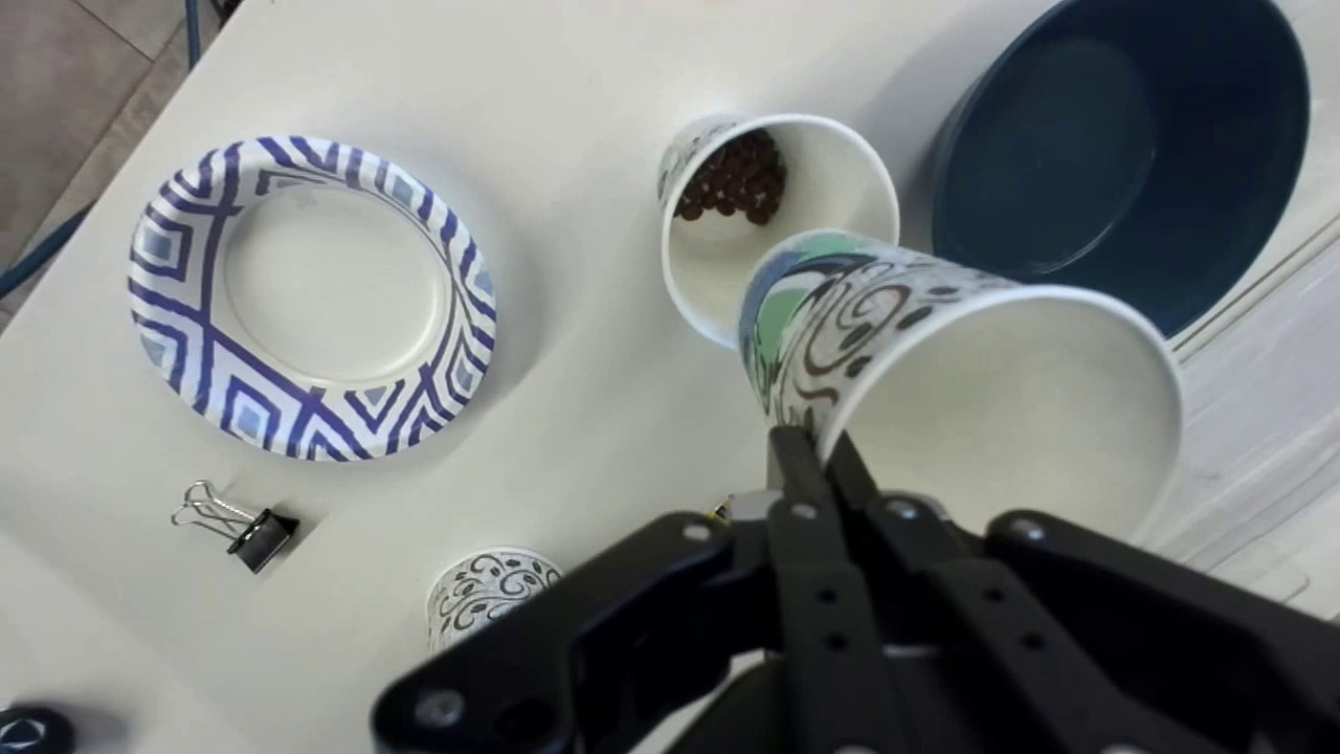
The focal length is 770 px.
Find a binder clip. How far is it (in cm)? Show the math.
Position in the image: (261, 540)
Edges: (186, 492), (280, 549)
Size in pixels = √((280 − 186)² + (549 − 492)²) = 110 px
Actual size ≈ 5.7 cm
Distance from the camera = focal length × actual size / size in pixels = 770 × 5.7 / 110 = 39.9 cm
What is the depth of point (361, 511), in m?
0.425
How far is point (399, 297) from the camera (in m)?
0.371
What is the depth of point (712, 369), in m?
0.422
